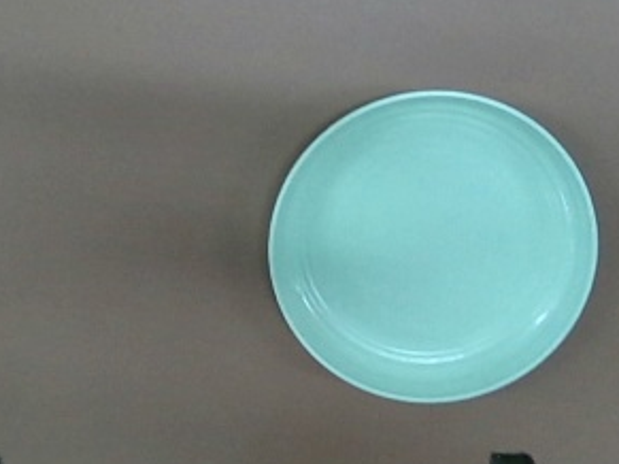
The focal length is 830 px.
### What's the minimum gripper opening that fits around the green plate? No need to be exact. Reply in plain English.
For the green plate, the width is 20 cm.

